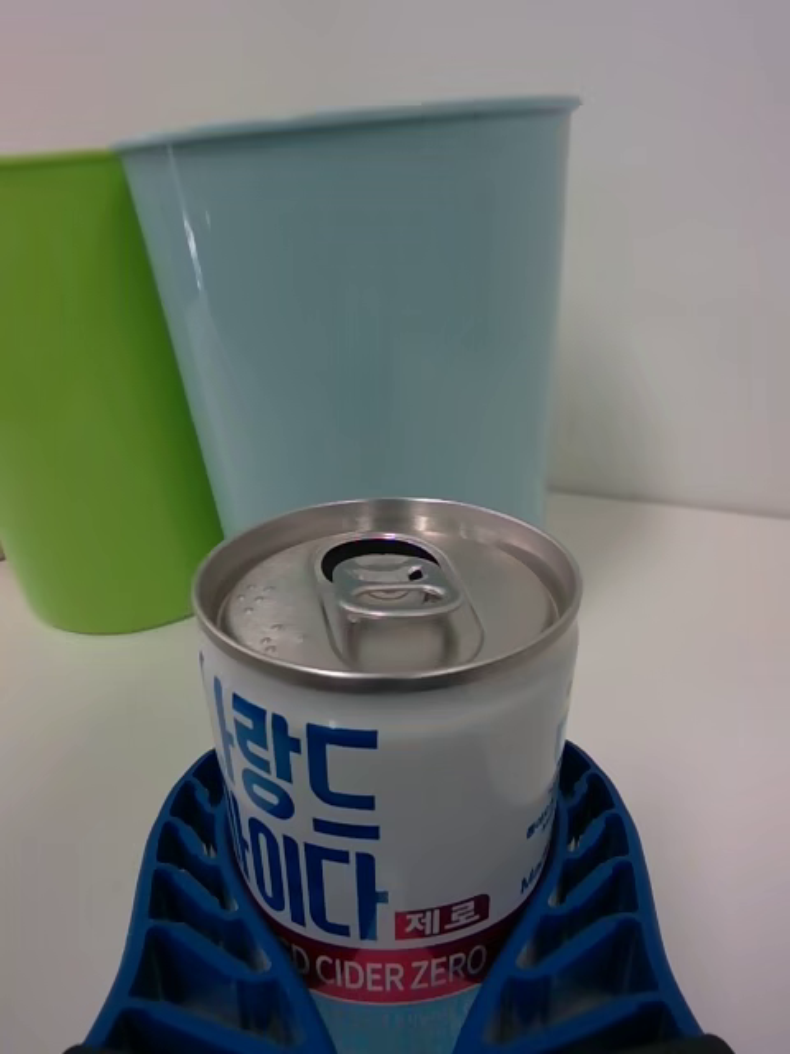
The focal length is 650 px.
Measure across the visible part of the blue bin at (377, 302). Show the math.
Physical span ≈ 13.9 cm
Edges: (169, 322), (555, 310)
Span in the image = sqrt((555 - 169)^2 + (322 - 310)^2) = 386 px
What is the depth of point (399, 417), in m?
0.213
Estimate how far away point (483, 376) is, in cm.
21.6
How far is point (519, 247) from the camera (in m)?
0.202
